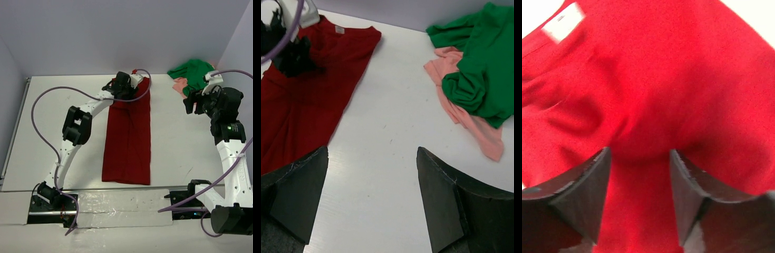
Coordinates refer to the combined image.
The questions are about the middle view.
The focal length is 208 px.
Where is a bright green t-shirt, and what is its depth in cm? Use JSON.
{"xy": [496, 58], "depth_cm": 42.5}
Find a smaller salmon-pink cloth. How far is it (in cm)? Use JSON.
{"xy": [469, 124], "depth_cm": 44.2}
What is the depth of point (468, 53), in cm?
45.5
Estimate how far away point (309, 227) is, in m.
0.111
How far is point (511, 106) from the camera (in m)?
0.418
